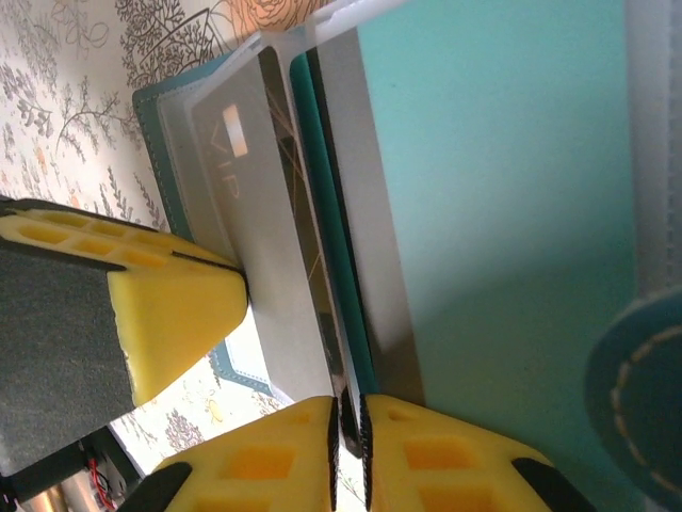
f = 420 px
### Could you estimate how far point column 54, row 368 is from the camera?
about 3.7 in

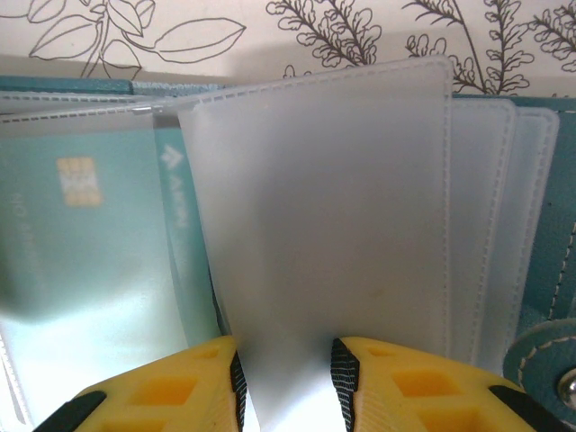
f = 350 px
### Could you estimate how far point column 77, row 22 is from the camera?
about 3.0 in

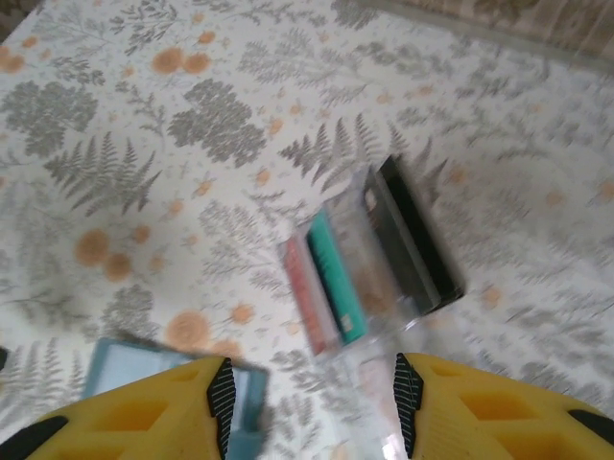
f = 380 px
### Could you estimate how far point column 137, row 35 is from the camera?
about 18.8 in

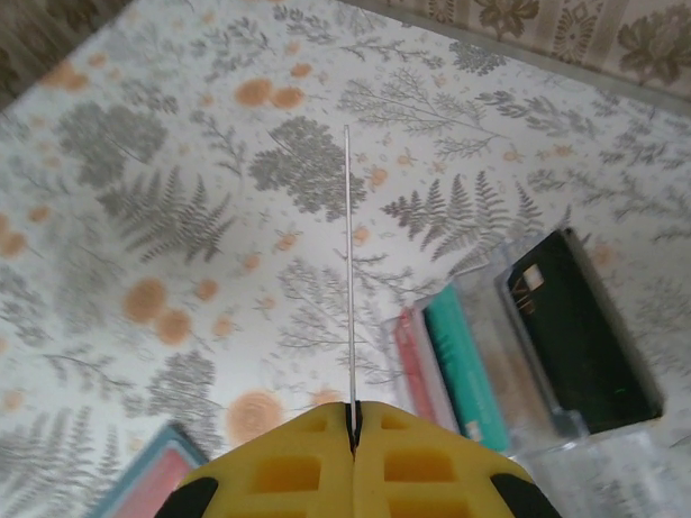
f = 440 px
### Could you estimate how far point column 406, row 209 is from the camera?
about 14.3 in

